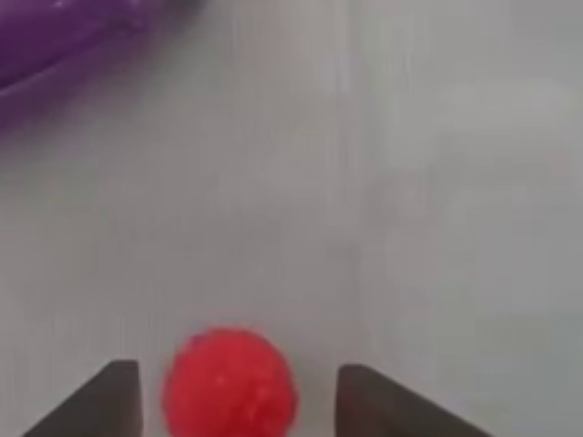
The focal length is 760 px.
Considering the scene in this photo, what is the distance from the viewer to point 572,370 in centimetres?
14.6

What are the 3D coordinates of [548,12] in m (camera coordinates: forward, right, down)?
(0.150, 0.046, -0.037)

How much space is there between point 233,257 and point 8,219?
0.04m

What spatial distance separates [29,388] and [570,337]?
0.322 ft

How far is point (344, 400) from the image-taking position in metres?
0.11

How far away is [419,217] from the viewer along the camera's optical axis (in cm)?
14.3

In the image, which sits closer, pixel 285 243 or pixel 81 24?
pixel 81 24

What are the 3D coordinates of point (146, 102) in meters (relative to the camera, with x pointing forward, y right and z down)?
(0.134, -0.026, -0.020)

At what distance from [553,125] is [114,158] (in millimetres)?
80

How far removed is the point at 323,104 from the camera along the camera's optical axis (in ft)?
0.46

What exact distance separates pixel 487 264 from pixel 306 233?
1.32 inches

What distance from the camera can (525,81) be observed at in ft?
0.49

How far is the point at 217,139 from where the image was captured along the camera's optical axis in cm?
13.6

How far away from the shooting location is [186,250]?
0.438 feet

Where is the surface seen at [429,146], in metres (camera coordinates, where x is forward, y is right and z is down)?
(0.144, 0.024, -0.013)

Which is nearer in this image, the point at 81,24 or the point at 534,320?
the point at 81,24

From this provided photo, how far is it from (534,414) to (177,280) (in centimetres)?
7.0

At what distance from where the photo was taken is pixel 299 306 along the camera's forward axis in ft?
0.45

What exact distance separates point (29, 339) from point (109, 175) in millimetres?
32

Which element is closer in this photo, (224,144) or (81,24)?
(81,24)

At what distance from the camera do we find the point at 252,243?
0.446 feet
